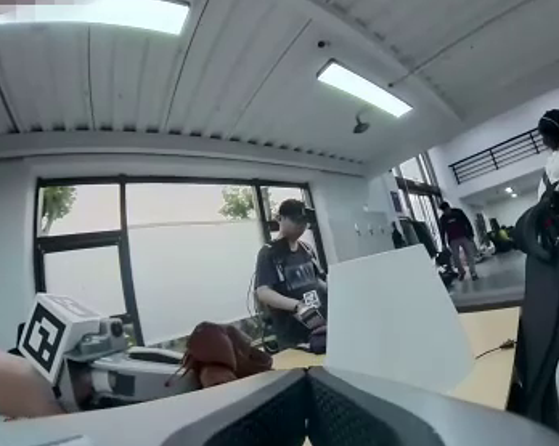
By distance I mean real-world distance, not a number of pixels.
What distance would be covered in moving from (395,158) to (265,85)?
2678mm

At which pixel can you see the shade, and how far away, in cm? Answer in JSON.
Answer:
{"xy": [392, 310], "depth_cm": 26.1}

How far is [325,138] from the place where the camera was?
3.367 m

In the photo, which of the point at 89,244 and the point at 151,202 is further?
the point at 151,202

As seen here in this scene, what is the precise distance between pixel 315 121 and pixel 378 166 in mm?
1841

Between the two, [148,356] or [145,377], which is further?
[148,356]

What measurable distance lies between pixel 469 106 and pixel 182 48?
3.606 metres

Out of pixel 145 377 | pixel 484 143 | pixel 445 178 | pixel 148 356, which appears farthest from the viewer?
pixel 445 178

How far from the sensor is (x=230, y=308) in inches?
109.97

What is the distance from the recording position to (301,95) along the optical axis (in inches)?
96.37

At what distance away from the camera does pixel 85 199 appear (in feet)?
7.728

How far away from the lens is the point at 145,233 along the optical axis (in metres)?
2.585

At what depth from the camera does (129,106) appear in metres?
2.086

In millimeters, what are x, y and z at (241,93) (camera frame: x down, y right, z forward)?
(-1278, -387, 2304)

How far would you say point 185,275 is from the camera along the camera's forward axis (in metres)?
2.669

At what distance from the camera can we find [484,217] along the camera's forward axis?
4.482 meters

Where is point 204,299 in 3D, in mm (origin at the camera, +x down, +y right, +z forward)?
(863, -874, 2685)

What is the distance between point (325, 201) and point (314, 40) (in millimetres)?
2293
